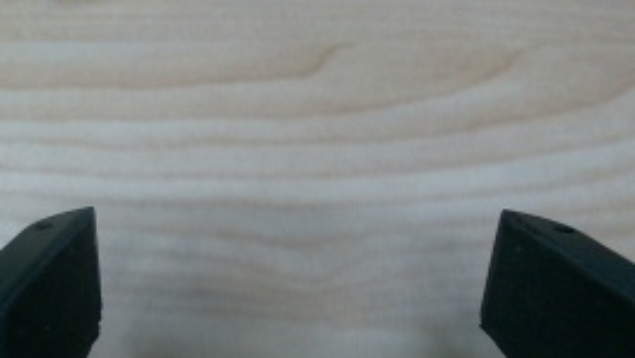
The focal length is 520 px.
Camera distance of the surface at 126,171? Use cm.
It's about 13.1 cm away.
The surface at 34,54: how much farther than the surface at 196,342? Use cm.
The surface at 34,54 sits 4.4 cm further back.
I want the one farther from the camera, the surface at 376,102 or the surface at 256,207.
The surface at 376,102 is deeper.
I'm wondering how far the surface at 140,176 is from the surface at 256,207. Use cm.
They're about 3.1 cm apart.
